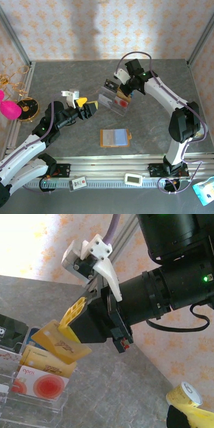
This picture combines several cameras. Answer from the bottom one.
distance camera to the red-and-white card near x=43, y=386 ... 36 centimetres
gripper advance to level with the gold card near x=61, y=343 ... 22 centimetres
gripper lateral delta to the gold card near x=61, y=343 ... left: 3 centimetres
the red-and-white card near x=43, y=386 L/R ... left
